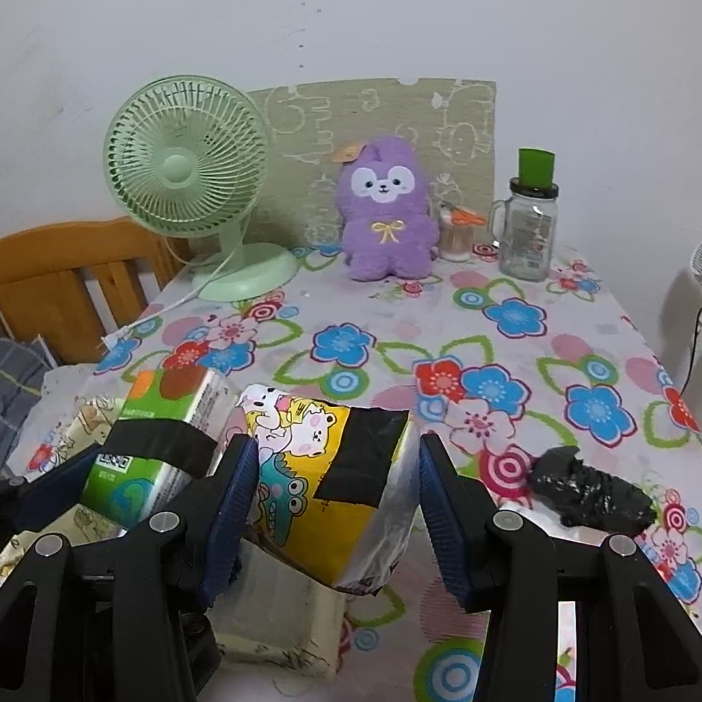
After releasing the purple plush toy, which way in the camera image should the wrist move to get to the green desk fan, left or right?
Answer: left
A time-of-flight sensor at the camera times light round trips. Which gives the longer round trip: the yellow cartoon tissue pack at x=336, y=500 or the purple plush toy?
Answer: the purple plush toy
So that the arms' paths don't cross, which object should the right-hand arm in the image handle, the purple plush toy or the green desk fan?
Answer: the purple plush toy
If the wooden bed headboard at x=25, y=281 gets towed away from the middle of the image, which side goes last, left or right?
Answer: right
In a top-to-bottom list of what's in the photo, would the green desk fan be placed after the yellow cartoon tissue pack?
Answer: no
A graduated filter darkens the photo progressively toward its top edge. Which of the purple plush toy or the yellow cartoon tissue pack gets darkened more?
Answer: the purple plush toy
